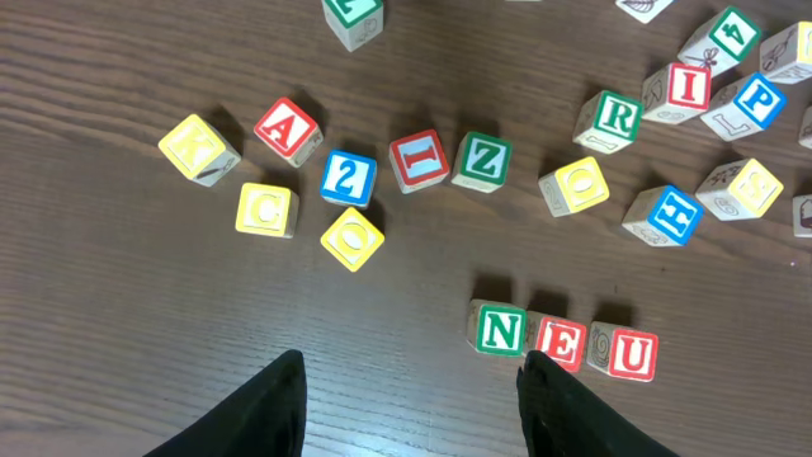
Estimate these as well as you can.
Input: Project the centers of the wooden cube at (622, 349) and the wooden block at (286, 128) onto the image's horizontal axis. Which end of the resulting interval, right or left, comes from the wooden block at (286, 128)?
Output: left
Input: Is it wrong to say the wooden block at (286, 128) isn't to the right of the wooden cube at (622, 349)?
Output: no
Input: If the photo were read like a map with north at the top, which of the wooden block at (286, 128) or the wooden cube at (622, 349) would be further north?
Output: the wooden block
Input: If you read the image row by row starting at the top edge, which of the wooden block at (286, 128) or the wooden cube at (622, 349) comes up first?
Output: the wooden block
